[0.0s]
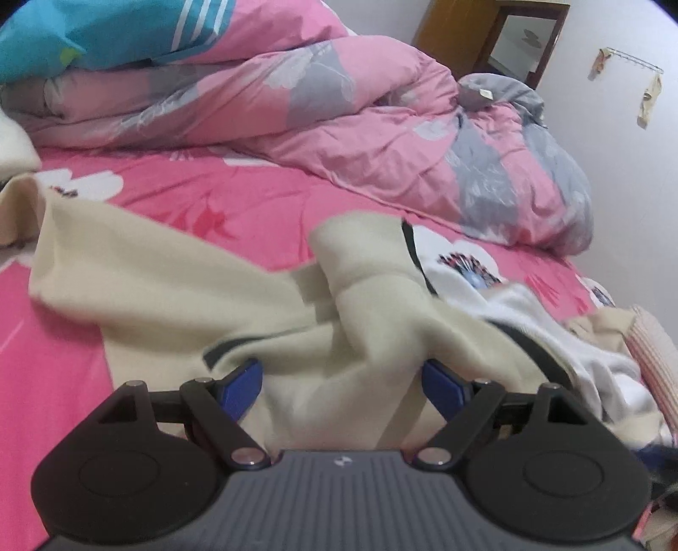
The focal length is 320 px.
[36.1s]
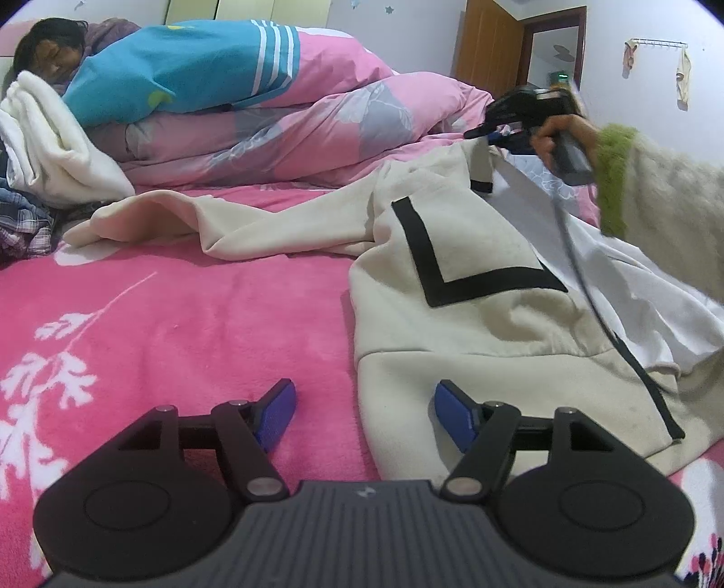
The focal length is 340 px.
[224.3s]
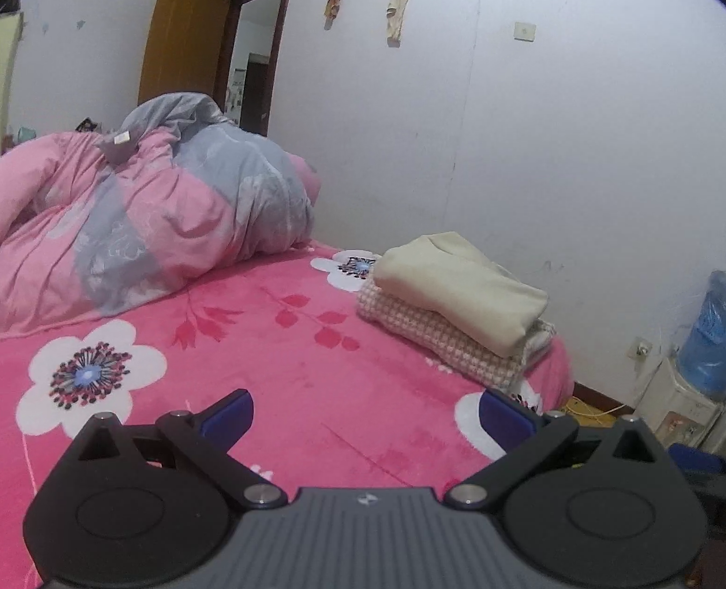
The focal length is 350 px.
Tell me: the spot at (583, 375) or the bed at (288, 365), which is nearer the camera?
the bed at (288, 365)
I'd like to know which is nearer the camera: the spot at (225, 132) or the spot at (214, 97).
the spot at (225, 132)
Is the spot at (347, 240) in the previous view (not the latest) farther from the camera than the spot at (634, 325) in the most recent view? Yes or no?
no
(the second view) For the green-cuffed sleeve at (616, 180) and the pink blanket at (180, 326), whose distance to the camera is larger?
the green-cuffed sleeve
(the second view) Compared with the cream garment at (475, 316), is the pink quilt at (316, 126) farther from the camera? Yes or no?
yes
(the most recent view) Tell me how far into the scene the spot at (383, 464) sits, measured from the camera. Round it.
32cm
